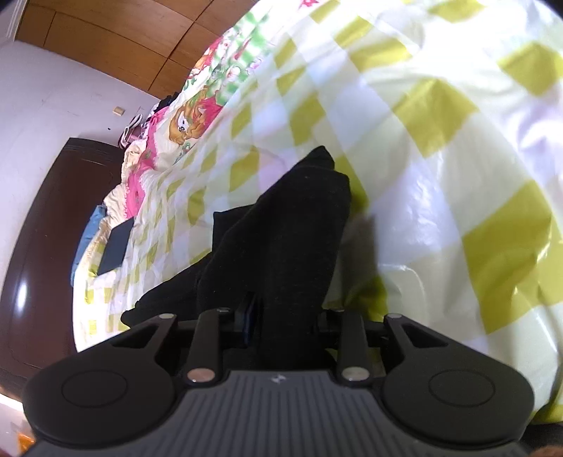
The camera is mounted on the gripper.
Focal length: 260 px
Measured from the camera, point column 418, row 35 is 16.6 centimetres away.
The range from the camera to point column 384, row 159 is 17.6 centimetres.
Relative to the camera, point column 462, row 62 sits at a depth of 13.0 centimetres.
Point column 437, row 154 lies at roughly 13.9 centimetres from the camera.
